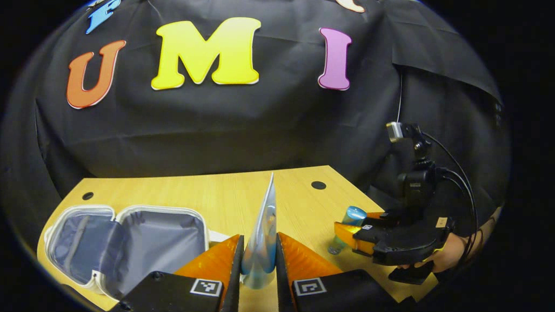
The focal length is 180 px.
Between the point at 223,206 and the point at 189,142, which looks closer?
the point at 223,206

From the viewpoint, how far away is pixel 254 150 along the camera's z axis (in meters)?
0.583

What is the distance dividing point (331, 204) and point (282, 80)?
18.14 inches

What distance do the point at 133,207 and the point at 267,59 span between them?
0.597 m

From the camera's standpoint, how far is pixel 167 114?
44.4 cm

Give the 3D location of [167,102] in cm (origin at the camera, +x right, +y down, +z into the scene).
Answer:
(-33.7, -19.6, 42.9)

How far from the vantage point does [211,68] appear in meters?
0.431

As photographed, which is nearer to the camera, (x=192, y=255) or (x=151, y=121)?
(x=192, y=255)

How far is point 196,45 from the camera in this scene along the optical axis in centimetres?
38.1

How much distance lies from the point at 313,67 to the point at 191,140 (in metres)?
0.496

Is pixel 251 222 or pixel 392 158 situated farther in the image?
pixel 392 158

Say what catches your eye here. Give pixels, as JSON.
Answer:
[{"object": "flat tube", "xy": [263, 235]}, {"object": "white suitcase", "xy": [125, 246]}]

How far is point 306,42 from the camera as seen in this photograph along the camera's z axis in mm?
465

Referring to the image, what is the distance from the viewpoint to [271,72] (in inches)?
19.08

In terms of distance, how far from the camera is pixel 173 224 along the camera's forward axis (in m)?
0.306

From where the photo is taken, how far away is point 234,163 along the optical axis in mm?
582

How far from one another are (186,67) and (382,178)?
973mm

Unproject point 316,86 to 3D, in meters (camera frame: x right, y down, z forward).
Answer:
(0.139, -0.275, 0.541)
